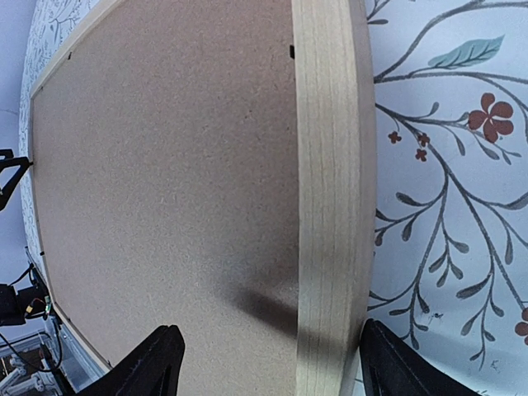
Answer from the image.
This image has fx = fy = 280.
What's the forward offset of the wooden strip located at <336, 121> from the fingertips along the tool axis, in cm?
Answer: Estimated 1.9 centimetres.
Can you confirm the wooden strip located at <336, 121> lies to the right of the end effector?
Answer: yes
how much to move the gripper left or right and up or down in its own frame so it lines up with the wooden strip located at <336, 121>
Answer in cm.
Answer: The gripper should go 2.0 centimetres to the right and 7.3 centimetres up.
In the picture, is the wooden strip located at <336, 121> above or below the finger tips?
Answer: In the picture, the wooden strip located at <336, 121> is above the finger tips.
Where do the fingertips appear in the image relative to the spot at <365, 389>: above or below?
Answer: The fingertips appear above the spot at <365, 389> in the image.
